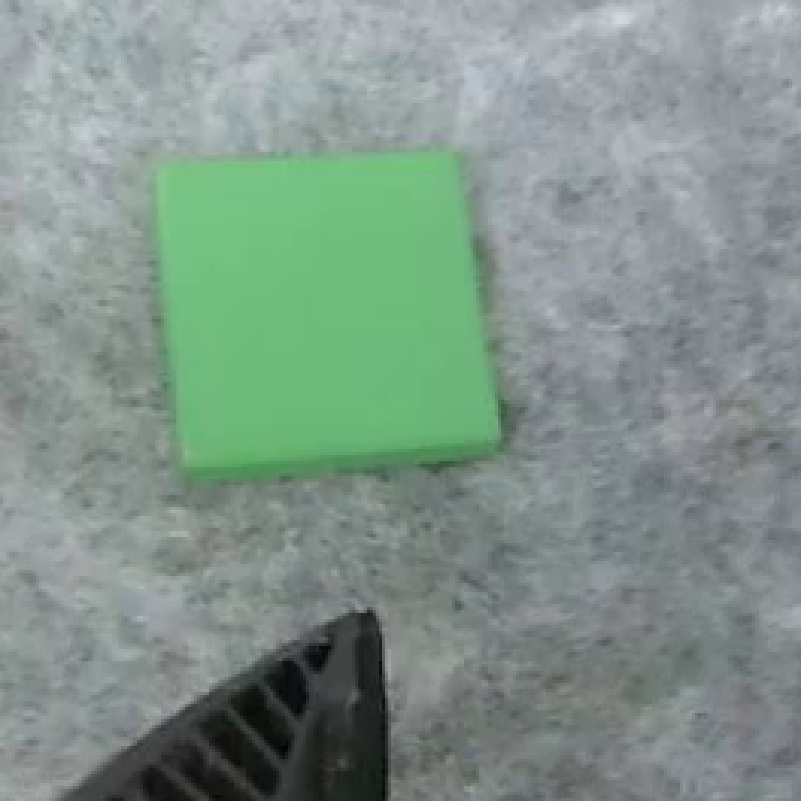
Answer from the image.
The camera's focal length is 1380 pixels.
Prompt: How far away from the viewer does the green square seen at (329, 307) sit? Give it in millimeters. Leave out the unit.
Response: 155

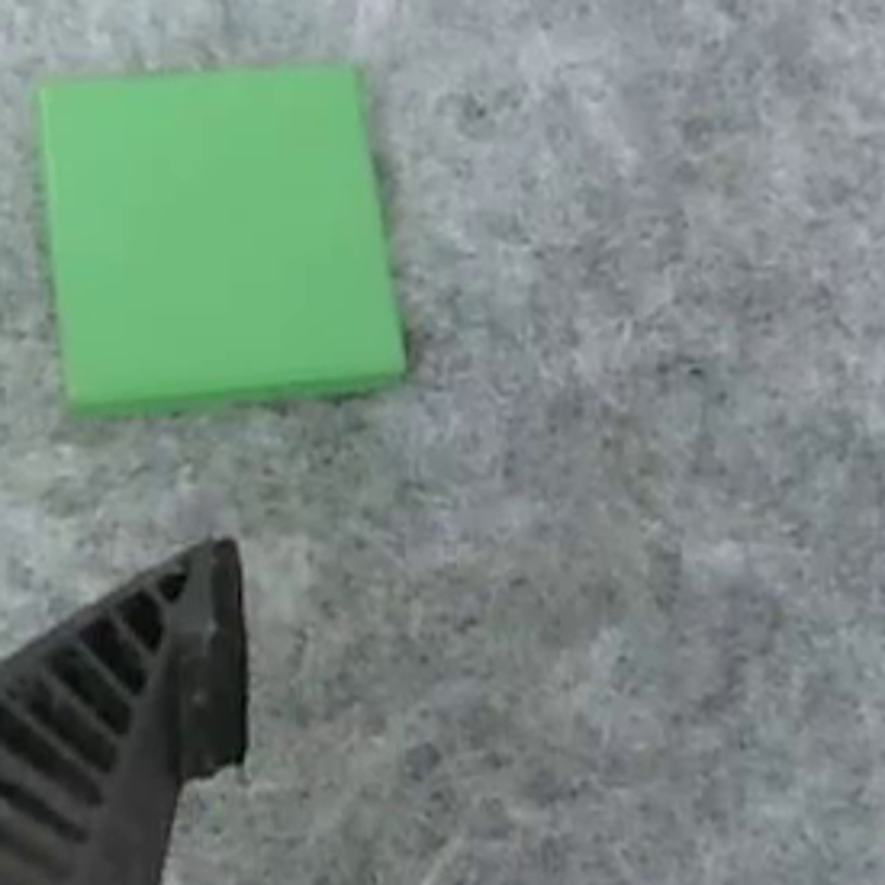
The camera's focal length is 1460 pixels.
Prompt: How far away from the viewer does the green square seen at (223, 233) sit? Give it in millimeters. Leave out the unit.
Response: 156

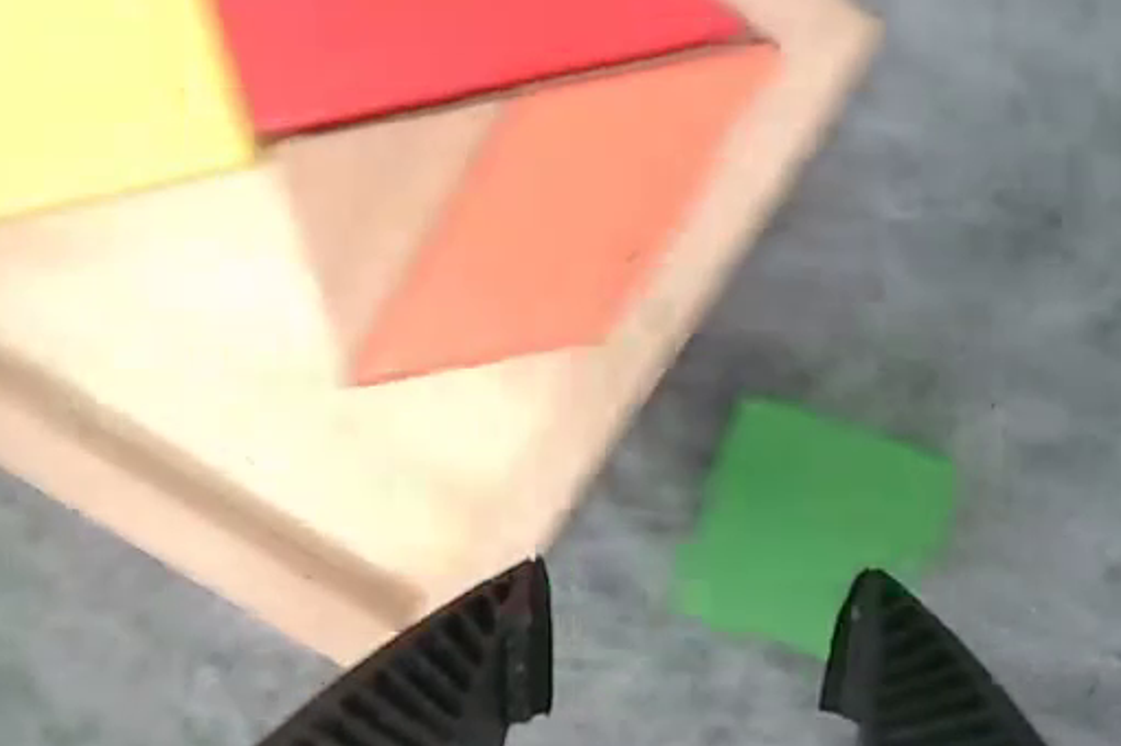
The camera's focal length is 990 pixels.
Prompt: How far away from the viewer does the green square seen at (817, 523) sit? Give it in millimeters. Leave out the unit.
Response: 152

